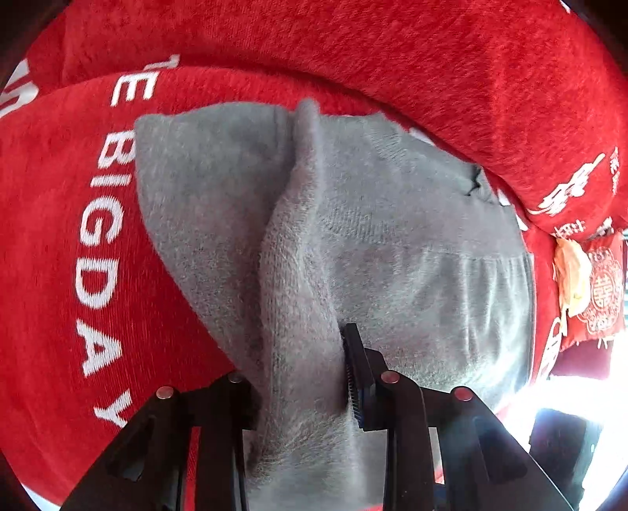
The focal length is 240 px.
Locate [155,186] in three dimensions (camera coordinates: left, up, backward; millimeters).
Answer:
(85, 43, -104)

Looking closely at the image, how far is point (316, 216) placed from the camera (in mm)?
127

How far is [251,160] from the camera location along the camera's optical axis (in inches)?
4.81

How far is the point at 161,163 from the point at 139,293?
0.07 m

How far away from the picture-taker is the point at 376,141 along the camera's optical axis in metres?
0.16

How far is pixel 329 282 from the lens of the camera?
0.417 ft

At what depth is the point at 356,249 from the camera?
0.14 metres

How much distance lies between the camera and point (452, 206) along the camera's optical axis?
0.19 m

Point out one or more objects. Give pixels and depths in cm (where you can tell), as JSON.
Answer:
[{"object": "pale tag", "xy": [573, 278]}, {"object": "red cloth", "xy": [59, 236]}, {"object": "small grey knitted garment", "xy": [393, 244], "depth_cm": 14.7}]

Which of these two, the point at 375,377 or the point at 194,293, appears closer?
the point at 375,377

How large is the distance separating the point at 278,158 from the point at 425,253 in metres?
0.11

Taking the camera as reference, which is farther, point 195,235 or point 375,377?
point 195,235

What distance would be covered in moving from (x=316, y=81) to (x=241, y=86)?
6.5 centimetres

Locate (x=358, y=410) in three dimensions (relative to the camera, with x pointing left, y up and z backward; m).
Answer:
(-0.015, -0.051, -0.075)

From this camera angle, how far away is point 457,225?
0.595 ft

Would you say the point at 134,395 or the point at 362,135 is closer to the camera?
the point at 134,395

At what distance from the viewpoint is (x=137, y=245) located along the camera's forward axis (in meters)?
0.10

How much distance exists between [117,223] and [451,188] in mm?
258
